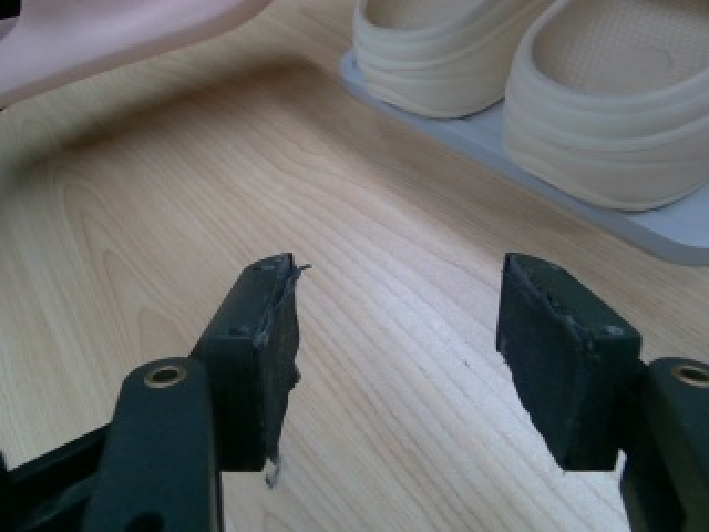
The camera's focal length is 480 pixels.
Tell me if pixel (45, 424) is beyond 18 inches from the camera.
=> No.
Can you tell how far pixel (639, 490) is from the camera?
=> ~2.6 inches.
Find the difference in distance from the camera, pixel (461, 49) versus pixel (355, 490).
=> ~1.7 inches.
